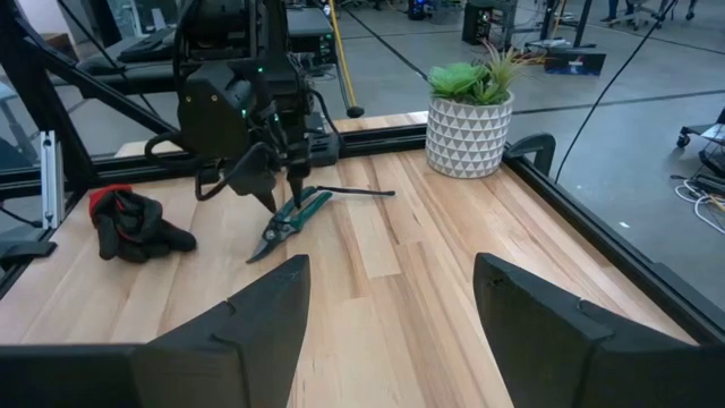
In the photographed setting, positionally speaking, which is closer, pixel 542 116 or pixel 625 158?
pixel 625 158

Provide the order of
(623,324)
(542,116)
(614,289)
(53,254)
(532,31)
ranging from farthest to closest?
(532,31), (542,116), (53,254), (614,289), (623,324)

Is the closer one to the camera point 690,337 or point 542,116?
point 690,337

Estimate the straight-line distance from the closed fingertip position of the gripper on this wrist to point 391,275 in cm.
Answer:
33.6

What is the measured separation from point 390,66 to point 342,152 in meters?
4.087

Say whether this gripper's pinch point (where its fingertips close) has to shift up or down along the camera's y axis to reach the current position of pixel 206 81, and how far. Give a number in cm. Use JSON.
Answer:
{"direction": "up", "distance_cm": 12.7}

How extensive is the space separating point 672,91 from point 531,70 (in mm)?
1273

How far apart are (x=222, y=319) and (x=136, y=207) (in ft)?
1.625

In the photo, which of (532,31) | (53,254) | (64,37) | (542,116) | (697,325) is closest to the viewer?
(697,325)

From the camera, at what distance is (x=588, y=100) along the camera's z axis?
10.708 ft

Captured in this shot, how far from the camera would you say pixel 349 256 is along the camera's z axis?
0.466 m

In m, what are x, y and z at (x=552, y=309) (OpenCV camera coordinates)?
(0.037, 0.020, 0.070)

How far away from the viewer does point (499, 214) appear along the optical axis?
52.7 centimetres

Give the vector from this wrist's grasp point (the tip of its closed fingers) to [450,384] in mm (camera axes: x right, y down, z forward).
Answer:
(70, 140, 216)

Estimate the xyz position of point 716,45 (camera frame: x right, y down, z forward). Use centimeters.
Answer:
(438.5, -197.5, 447.4)

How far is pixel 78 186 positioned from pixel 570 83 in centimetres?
417.8

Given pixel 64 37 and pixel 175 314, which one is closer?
pixel 175 314

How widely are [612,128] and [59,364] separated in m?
3.410

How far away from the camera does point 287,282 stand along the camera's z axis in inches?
3.21

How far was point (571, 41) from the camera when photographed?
4582 mm

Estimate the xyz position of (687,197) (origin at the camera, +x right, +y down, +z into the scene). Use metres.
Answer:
(1.795, -0.049, 1.985)

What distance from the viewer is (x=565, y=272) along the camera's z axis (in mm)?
432

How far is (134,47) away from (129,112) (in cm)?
74.2

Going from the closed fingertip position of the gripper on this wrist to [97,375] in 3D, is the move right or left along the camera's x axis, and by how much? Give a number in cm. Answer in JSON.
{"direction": "left", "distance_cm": 3.6}

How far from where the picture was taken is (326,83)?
11.992 ft

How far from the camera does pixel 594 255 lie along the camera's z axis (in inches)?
17.85

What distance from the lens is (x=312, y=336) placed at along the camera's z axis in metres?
0.372
